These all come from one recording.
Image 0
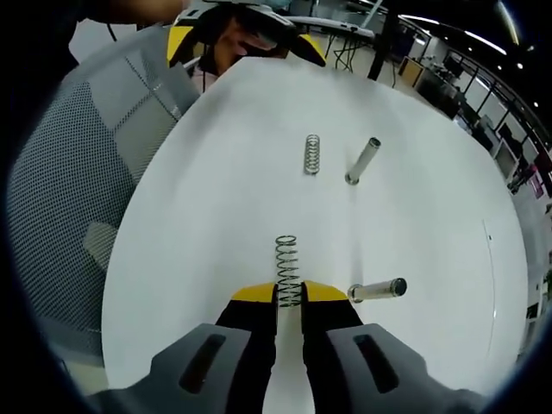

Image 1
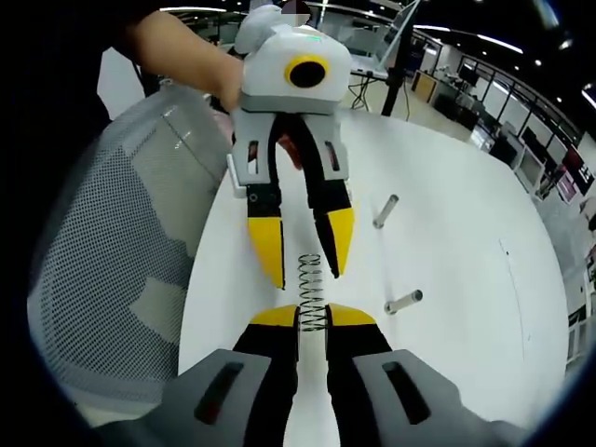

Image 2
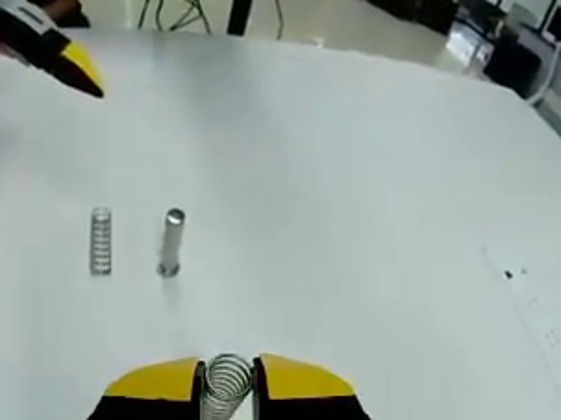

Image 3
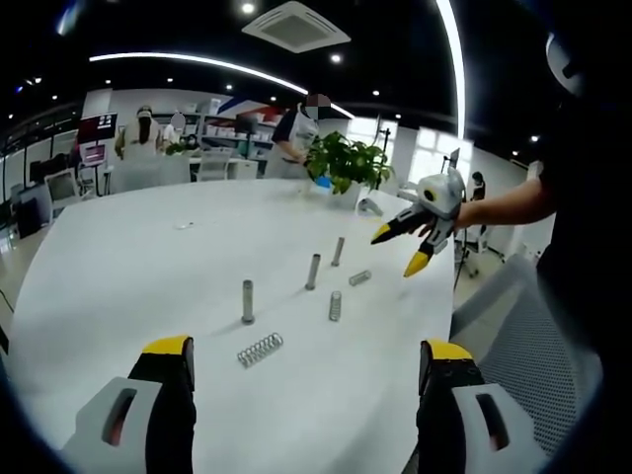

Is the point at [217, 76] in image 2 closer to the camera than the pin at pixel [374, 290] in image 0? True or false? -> false
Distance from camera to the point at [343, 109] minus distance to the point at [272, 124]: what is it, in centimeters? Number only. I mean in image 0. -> 4.8
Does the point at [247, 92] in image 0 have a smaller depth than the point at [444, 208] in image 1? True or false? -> true
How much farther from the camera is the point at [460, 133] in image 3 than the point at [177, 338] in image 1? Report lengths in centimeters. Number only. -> 318.0
